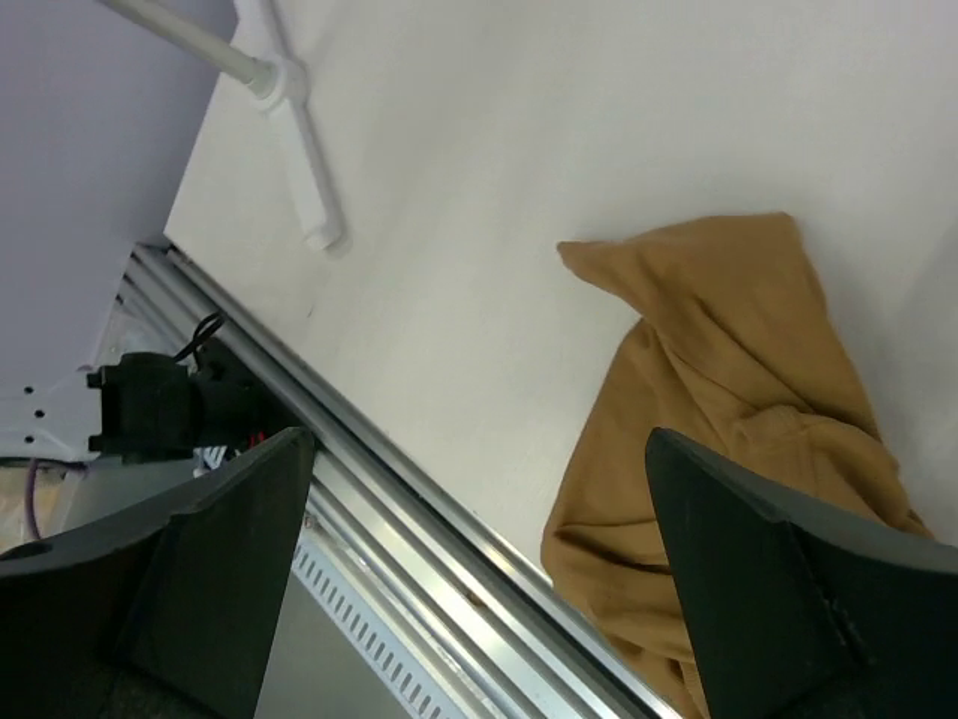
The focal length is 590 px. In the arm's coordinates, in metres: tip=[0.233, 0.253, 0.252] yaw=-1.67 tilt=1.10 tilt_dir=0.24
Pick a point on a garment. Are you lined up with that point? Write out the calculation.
Garment: at (734, 360)
Going straight down, the gripper lands at: (703, 439)
Gap right in the picture: about 0.027 m
Gap up in the picture: about 0.041 m
Picture right, in the arm's axes = (cos(yaw), sin(yaw)) = (cos(-1.67), sin(-1.67)) = (-0.099, -0.995)
Picture up, in the arm's axes = (-sin(yaw), cos(yaw)) = (0.995, -0.099)
Move = gap right * picture right + gap up * picture up = 0.027 * (-0.099, -0.995) + 0.041 * (0.995, -0.099) = (0.038, -0.031) m
Target = tip + move = (0.233, 0.253) + (0.038, -0.031) = (0.271, 0.222) m
Distance to move = sqrt(0.038^2 + (-0.031)^2) = 0.049 m
Lined up (within 0.02 m)? 0.049 >= 0.02, so no
